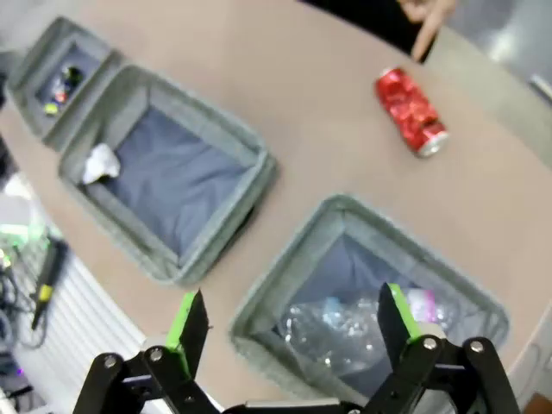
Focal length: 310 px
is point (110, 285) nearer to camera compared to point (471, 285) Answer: no
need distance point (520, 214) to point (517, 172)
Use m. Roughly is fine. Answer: 0.07 m
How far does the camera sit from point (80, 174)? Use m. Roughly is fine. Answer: 0.44 m
